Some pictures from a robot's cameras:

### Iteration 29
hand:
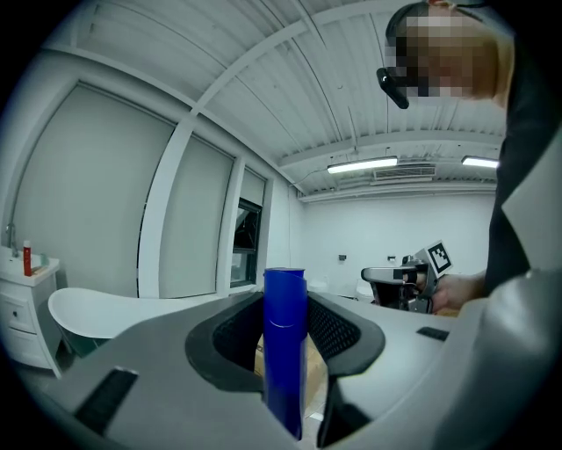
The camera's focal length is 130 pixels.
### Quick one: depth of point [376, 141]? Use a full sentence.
From the viewpoint of this photo, point [376, 141] is 1.49 m away.

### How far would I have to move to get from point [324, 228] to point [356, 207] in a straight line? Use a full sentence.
The vector from point [324, 228] to point [356, 207] has a length of 0.99 m.


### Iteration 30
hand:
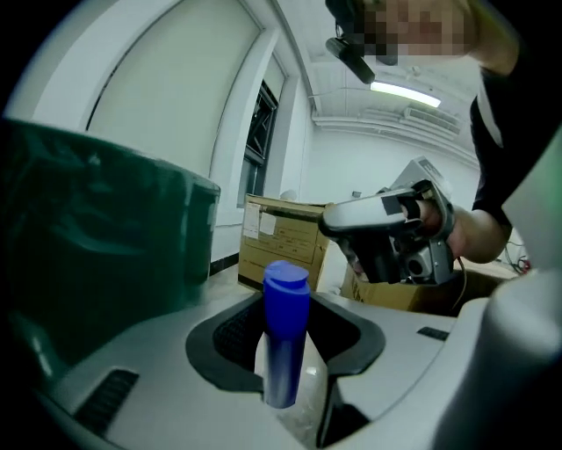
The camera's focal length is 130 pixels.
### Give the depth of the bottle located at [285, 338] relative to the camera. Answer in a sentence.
The distance between the camera and the bottle located at [285, 338] comes out to 0.08 m.


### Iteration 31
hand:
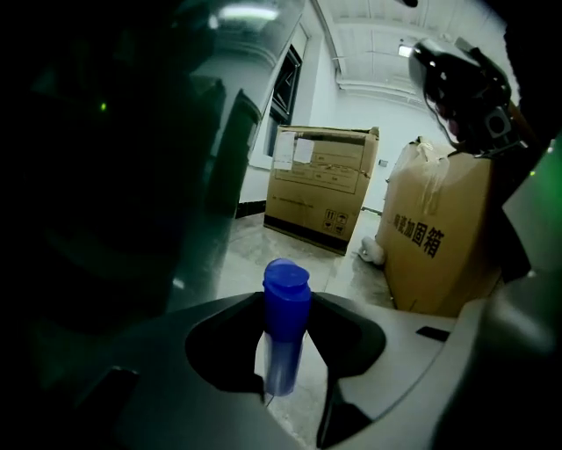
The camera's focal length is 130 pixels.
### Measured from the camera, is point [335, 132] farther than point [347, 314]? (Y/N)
Y

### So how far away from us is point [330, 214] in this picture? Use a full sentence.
Seen from the camera, point [330, 214] lies at a depth of 0.57 m.

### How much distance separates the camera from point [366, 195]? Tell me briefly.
The image puts point [366, 195] at a depth of 2.41 m.

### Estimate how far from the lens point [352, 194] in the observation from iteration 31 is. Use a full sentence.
Relative to the camera, point [352, 194] in the observation from iteration 31 sits at a depth of 0.49 m.

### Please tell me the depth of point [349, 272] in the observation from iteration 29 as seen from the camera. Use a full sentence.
The camera sees point [349, 272] in the observation from iteration 29 at a depth of 2.86 m.

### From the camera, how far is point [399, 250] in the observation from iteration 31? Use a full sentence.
Point [399, 250] in the observation from iteration 31 sits 0.38 m from the camera.

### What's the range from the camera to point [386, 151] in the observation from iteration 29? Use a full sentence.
The distance between the lens and point [386, 151] in the observation from iteration 29 is 1.75 m.

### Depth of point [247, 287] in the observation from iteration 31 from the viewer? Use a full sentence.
Seen from the camera, point [247, 287] in the observation from iteration 31 lies at a depth of 0.33 m.

